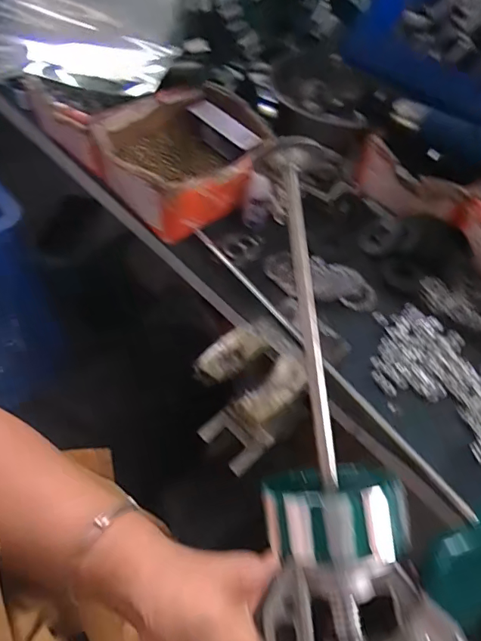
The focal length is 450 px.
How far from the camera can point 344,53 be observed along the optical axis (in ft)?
2.010

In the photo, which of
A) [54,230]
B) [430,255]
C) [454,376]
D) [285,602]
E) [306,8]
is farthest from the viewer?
[54,230]

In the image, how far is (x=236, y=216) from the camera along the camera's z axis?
0.496m

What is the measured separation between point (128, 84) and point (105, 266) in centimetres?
49.3

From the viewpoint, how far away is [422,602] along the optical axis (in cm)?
20.1

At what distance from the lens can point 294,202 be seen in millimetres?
237

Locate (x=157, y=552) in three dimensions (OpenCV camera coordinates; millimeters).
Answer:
(-48, 134, 261)

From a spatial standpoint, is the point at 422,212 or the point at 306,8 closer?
the point at 422,212

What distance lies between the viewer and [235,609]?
0.218 m

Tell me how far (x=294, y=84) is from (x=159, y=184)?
1.015ft

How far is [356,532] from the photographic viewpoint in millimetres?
190

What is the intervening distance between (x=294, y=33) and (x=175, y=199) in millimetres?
372

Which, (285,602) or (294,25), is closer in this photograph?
(285,602)

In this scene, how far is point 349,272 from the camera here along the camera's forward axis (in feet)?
1.535

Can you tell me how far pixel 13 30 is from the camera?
19.55 inches

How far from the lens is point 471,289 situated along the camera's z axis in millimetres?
472

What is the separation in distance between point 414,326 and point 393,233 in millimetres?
113

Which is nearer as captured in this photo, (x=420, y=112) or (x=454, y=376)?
(x=454, y=376)

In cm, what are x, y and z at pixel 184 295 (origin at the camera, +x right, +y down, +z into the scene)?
(-12.3, -5.5, 99.1)

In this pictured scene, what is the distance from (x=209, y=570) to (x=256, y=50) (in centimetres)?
61.9

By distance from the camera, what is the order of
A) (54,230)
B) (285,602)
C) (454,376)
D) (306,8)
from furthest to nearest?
(54,230) > (306,8) > (454,376) > (285,602)

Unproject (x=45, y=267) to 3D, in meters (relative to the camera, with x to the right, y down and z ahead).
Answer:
(-0.388, -0.106, 0.904)

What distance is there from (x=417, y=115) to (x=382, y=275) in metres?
0.181
